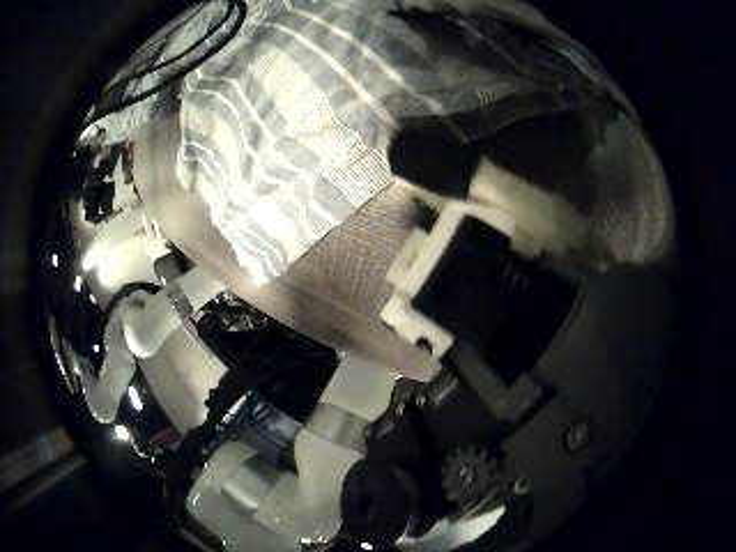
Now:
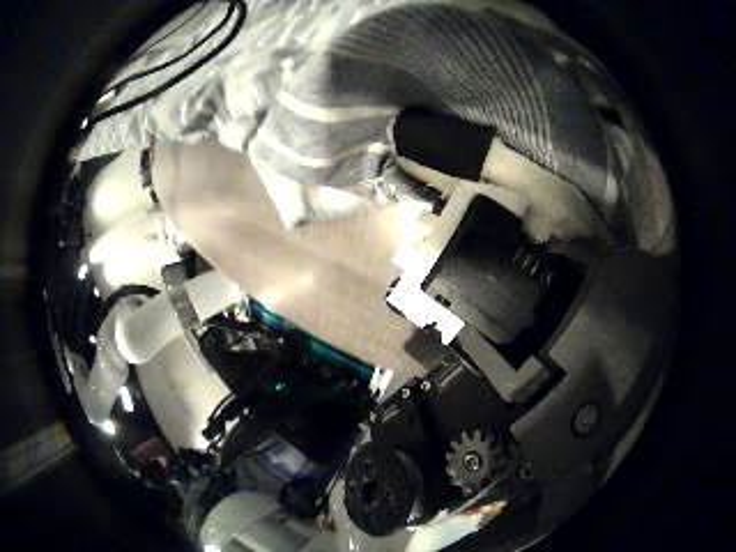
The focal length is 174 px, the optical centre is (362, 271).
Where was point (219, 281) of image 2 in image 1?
[205, 277]
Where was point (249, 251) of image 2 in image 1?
[221, 259]
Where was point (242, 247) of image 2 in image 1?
[216, 255]
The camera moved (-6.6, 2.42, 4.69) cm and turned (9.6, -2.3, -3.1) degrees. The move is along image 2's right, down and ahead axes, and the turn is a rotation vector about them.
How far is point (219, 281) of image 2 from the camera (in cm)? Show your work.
In image 1: (205, 277)
Lens distortion: too large to triangulate
Estimated depth: about 32.2 cm
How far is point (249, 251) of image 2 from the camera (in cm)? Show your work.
In image 1: (221, 259)
Lens distortion: too large to triangulate
Estimated depth: about 14.1 cm
